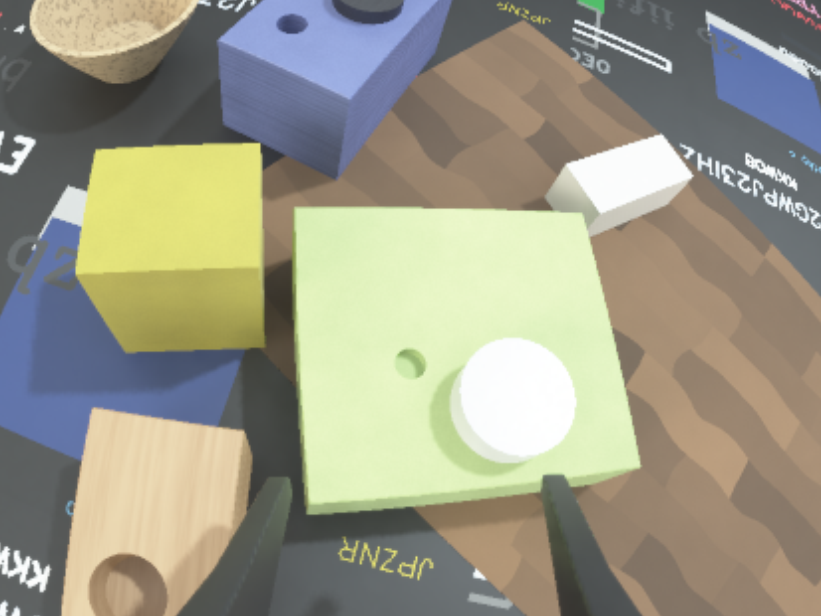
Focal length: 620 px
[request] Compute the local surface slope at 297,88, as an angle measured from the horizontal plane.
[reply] 90°
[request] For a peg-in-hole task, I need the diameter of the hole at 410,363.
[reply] 0.4in
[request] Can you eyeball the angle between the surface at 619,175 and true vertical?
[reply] 90°
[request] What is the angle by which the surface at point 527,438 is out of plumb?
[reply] 90°
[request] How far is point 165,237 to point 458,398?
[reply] 3.9in
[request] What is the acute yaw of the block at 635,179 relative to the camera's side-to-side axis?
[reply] 29°
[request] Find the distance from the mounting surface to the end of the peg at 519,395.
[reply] 0.5in
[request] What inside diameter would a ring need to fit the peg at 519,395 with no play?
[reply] 1.5in
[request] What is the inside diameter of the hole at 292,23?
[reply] 0.5in
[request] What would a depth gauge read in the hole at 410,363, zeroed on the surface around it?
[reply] 0.2in
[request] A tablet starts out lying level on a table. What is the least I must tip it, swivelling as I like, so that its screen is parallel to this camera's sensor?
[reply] 27°
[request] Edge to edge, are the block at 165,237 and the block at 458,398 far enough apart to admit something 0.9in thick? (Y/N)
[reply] N
